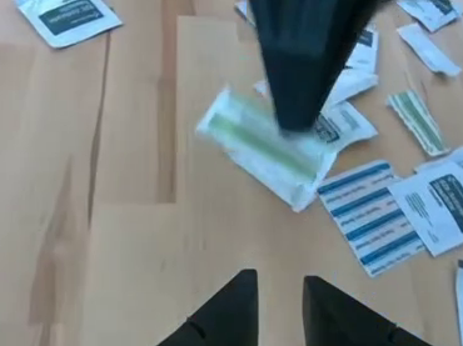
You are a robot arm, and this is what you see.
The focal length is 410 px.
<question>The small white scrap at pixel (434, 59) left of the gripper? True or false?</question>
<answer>false</answer>
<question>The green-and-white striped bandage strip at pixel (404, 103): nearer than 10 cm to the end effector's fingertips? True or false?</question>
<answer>false</answer>
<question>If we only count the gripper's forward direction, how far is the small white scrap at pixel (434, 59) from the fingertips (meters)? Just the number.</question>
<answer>0.246</answer>
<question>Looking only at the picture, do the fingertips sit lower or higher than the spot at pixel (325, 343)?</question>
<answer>higher</answer>
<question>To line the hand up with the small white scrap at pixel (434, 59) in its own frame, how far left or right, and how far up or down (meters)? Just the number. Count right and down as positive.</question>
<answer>0.142, -0.067</answer>
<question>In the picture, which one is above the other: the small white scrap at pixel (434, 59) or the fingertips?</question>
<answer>the small white scrap at pixel (434, 59)</answer>
